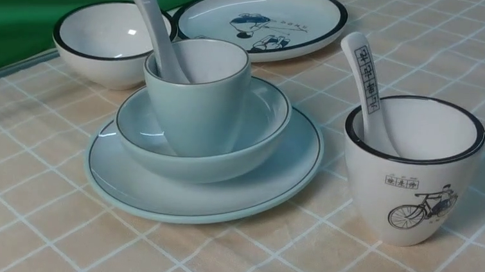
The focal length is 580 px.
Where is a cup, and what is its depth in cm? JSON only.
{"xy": [410, 186], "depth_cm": 31.8}
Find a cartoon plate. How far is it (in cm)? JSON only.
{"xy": [281, 21], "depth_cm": 65.7}
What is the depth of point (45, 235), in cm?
39.6
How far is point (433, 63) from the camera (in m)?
0.569
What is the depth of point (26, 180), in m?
0.448
